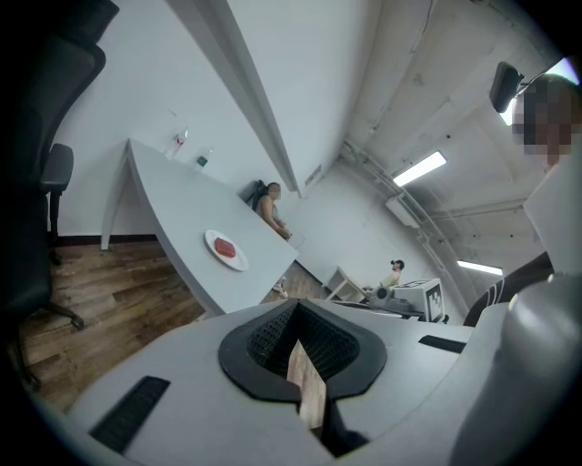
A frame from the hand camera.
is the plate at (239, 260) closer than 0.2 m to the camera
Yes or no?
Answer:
no
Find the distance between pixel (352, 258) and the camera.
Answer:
approx. 3.57 m
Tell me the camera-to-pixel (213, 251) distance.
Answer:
approx. 0.35 m
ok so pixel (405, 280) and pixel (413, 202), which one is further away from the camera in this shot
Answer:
pixel (405, 280)
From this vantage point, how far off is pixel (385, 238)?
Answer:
approx. 3.44 m
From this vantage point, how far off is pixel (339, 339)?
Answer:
approx. 0.06 m
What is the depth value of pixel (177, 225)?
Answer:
approx. 0.32 m
